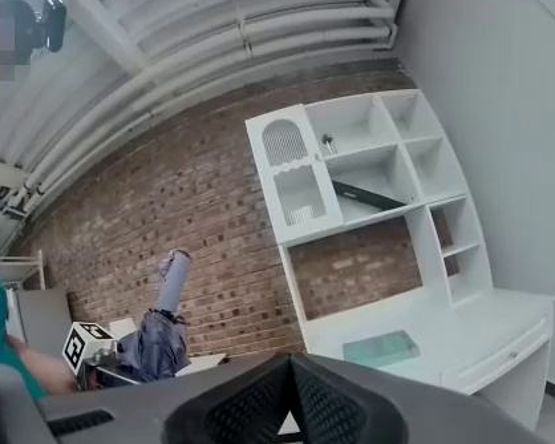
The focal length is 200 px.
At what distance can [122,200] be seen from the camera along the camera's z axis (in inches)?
56.08

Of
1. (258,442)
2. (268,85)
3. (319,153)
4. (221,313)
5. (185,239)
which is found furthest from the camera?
(268,85)

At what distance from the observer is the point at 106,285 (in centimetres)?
131.8

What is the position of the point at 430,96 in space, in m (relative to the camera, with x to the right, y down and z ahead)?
(1.074, -0.964, 1.162)

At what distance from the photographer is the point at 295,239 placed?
0.862 meters

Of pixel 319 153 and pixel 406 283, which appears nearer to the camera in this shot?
pixel 319 153

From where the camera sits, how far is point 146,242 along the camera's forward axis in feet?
4.307

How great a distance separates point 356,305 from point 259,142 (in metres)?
1.003

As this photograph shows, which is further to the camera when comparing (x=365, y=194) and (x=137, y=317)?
(x=137, y=317)

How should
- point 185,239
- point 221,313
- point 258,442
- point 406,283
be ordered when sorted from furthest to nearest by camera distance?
point 185,239
point 221,313
point 406,283
point 258,442

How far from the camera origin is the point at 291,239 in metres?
0.842

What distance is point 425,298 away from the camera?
2.912 ft

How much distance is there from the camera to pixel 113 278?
1315 mm

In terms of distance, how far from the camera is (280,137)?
0.950 meters

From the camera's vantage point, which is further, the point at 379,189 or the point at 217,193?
the point at 217,193

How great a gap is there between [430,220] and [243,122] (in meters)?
1.286

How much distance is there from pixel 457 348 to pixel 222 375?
0.751 metres

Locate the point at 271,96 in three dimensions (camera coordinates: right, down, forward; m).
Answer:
(-0.051, -0.916, 1.399)

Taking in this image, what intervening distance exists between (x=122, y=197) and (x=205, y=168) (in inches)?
29.90

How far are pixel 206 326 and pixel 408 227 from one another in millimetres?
1345

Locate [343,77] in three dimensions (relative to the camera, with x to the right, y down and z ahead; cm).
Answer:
(46.7, -109.9, 135.7)

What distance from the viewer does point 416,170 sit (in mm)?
1065

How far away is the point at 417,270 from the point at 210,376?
1.293 m
